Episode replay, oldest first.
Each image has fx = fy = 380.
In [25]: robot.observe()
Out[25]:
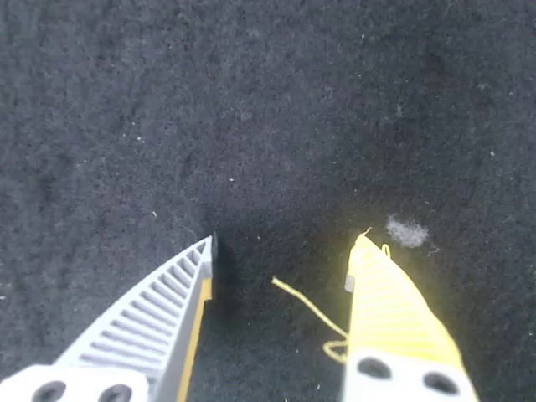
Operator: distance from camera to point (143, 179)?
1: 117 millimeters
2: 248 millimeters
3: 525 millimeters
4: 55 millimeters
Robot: 1
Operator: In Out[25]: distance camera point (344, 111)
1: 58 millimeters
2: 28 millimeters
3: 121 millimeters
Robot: 3
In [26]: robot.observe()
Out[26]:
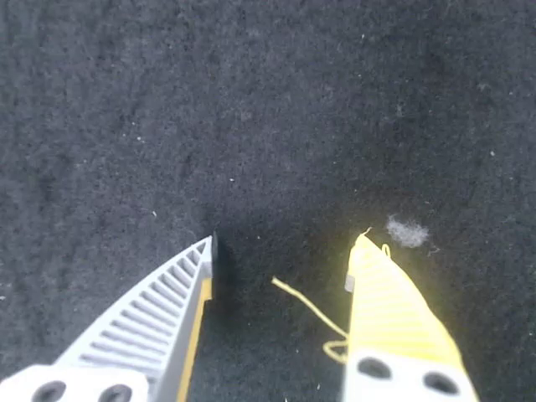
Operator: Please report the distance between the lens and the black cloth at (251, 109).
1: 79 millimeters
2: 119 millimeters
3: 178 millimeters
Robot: 2
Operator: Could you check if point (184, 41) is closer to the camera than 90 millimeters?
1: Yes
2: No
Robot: 2
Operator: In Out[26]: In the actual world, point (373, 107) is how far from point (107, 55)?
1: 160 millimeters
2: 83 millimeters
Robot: 2
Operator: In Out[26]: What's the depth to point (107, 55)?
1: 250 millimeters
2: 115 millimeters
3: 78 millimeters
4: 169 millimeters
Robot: 2
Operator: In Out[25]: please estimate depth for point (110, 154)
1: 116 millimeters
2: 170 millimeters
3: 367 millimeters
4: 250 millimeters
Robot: 1
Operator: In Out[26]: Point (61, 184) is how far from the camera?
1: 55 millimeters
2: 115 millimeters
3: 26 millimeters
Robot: 2
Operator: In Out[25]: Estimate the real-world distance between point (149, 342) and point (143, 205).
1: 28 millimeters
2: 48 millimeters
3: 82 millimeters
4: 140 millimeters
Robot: 2
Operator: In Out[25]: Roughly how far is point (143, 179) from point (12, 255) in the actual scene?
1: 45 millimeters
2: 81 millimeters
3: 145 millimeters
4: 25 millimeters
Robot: 1
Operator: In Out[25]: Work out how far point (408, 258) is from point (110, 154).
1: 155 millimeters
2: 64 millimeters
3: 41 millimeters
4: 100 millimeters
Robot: 4
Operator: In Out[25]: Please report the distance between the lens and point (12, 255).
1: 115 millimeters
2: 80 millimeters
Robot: 1
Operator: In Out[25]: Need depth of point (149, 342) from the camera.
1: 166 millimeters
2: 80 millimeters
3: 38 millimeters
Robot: 2
